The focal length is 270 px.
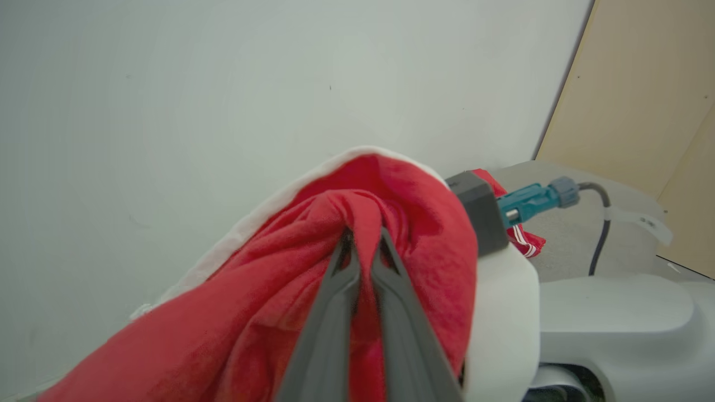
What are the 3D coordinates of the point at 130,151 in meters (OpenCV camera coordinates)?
(-0.357, -0.097, 0.416)

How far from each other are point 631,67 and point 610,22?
21.7 centimetres

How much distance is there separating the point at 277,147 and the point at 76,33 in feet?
1.075

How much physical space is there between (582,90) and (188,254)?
1.579m

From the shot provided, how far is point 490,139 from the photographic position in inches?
45.90

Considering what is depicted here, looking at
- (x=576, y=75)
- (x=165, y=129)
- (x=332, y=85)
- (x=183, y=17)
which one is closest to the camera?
(x=183, y=17)

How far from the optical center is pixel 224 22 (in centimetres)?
41.9

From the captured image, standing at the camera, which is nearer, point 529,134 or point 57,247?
point 57,247

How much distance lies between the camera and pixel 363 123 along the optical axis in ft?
2.259

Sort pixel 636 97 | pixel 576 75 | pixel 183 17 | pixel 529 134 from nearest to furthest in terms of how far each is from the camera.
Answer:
pixel 183 17 < pixel 636 97 < pixel 576 75 < pixel 529 134

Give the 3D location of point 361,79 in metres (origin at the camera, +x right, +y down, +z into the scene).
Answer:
(0.009, -0.309, 0.628)

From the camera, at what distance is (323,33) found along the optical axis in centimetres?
52.4

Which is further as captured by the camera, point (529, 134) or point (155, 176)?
point (529, 134)

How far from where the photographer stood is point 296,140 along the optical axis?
59.3 centimetres

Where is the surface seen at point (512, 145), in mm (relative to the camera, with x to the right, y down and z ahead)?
(772, -336, 1349)

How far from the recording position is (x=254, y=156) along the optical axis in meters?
0.549

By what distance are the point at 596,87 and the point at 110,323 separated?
68.44 inches

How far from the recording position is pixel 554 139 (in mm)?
1276

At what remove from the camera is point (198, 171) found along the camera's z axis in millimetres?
495

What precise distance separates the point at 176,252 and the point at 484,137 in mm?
1125

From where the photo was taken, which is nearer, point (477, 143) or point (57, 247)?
point (57, 247)

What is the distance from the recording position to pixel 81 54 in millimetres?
334

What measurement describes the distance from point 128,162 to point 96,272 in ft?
0.690
